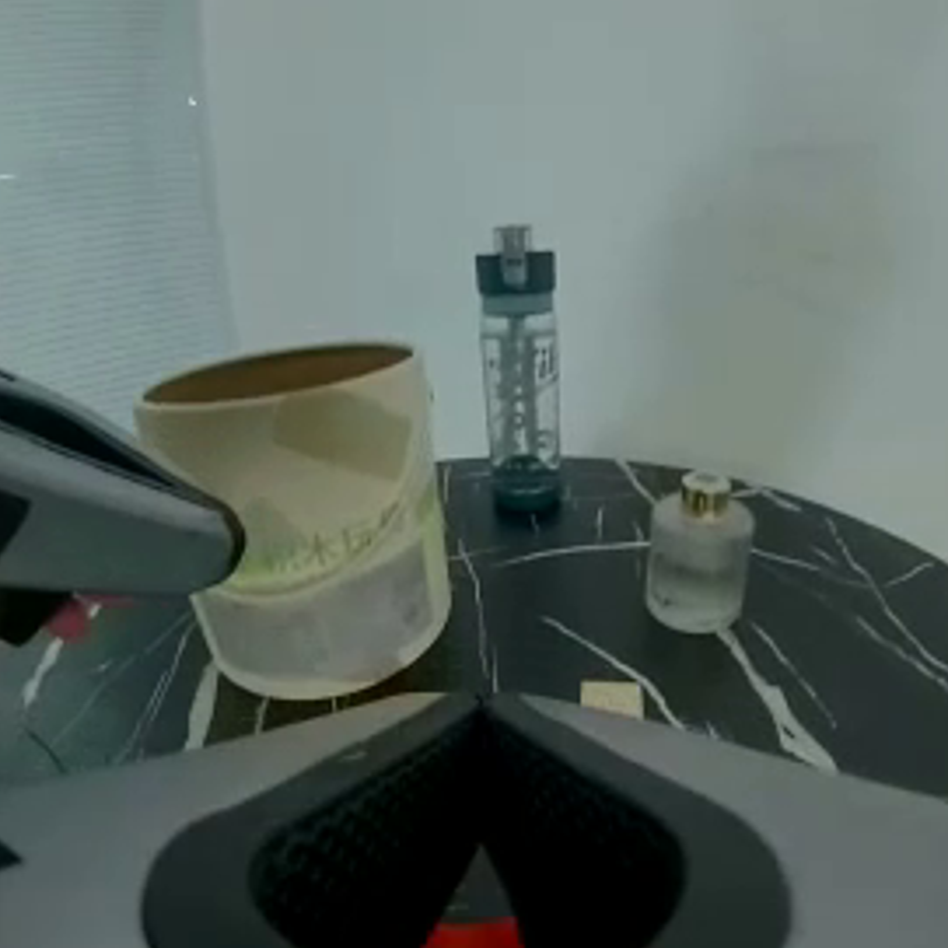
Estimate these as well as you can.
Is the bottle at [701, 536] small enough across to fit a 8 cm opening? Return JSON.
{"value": true}
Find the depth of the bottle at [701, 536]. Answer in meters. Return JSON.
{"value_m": 0.308}
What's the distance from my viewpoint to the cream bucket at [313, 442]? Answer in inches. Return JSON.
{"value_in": 9.5}
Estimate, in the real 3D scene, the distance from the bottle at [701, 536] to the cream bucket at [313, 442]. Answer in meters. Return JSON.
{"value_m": 0.231}
